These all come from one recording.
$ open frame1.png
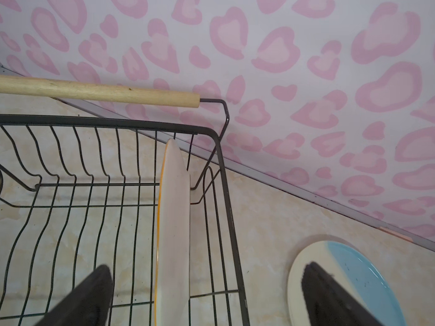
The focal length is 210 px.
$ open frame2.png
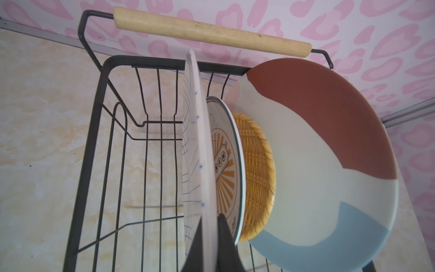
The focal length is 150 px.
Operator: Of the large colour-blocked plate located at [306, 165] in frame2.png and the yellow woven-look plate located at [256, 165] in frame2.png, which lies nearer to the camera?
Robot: the large colour-blocked plate
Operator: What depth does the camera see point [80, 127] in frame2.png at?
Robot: about 12 inches
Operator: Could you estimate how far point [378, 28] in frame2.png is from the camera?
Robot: about 12 inches
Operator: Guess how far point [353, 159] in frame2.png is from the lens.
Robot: about 5 inches
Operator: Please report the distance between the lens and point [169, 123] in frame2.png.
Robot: about 13 inches
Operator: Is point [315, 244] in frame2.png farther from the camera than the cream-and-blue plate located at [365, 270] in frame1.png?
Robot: no
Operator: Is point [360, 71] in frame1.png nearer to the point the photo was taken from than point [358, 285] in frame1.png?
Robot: yes
